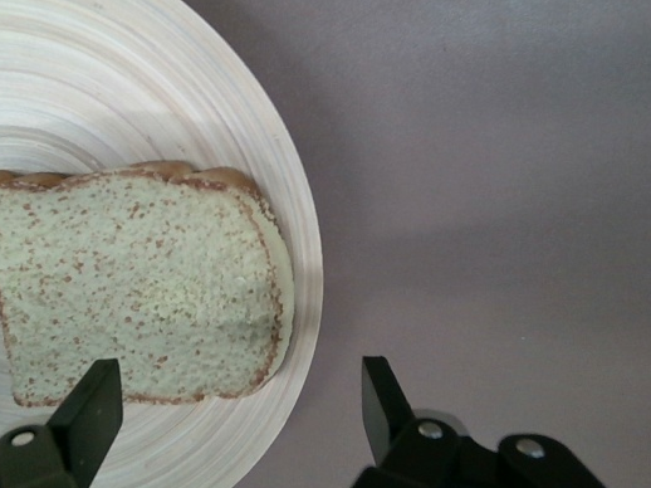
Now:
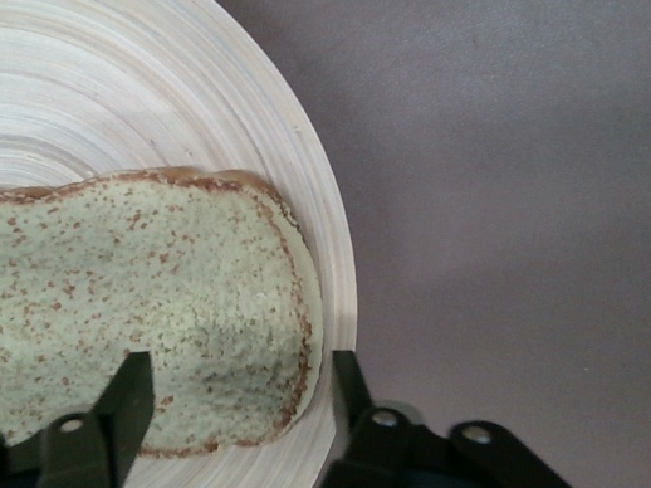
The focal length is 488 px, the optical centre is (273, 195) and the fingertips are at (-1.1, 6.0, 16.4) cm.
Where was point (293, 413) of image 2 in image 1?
[266, 374]
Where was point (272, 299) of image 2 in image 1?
[250, 282]
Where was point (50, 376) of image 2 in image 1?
[64, 336]
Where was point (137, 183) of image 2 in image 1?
[136, 178]
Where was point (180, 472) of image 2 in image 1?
[173, 414]
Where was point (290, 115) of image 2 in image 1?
[270, 124]
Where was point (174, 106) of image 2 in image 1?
[168, 108]
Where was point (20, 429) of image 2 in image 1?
[39, 377]
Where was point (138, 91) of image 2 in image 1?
[136, 93]
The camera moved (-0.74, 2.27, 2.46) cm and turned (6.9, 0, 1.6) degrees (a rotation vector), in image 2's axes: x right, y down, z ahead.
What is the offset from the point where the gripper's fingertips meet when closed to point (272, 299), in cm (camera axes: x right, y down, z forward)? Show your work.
Same point in image 1: (250, 282)
Lens distortion: small
Corrected for the turn = (250, 282) rotated by (-6.9, 0, -1.6) degrees = (253, 345)
Disparity in y = 345 - 299 = 46 px
Pixels from centre = 345 - 195 = 150 px
Depth = (focal length * move down - pixels from centre * move ahead) / disparity = (488 * 2.27 - 150 * 2.46) / 46 = (1107.76 - 369) / 46 = 738.76 / 46 = 16.1 cm
Right of the camera = (x - centre x) * depth / focal length = (272 - 273) * 16.1 / 488 = 0.0 cm
Down from the camera = (y - centre y) * depth / focal length = (299 - 195) * 16.1 / 488 = 3.4 cm
Offset = (right, down, depth) - fingertips = (0.0, 3.4, 16.1) - (-1.1, 6.0, 16.4) = (1.1, -2.6, -0.3) cm
Between the fingers? no
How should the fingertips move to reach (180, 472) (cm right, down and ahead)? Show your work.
Same point in image 1: (173, 414)
Lens distortion: small
Corrected for the turn = (173, 414) rotated by (-6.9, 0, -1.6) degrees = (174, 492)
Disparity in y = 492 - 472 = 20 px
Pixels from centre = 492 - 195 = 297 px
Depth = (focal length * move down - pixels from centre * move ahead) / disparity = (488 * 2.27 - 297 * 2.46) / 20 = (1107.76 - 730.62) / 20 = 377.14 / 20 = 18.9 cm
Right of the camera = (x - centre x) * depth / focal length = (180 - 273) * 18.9 / 488 = -3.6 cm
Down from the camera = (y - centre y) * depth / focal length = (472 - 195) * 18.9 / 488 = 10.7 cm
Offset = (right, down, depth) - fingertips = (-3.6, 10.7, 18.9) - (-1.1, 6.0, 16.4) = (-2.5, 4.7, 2.5) cm
Between the fingers? no
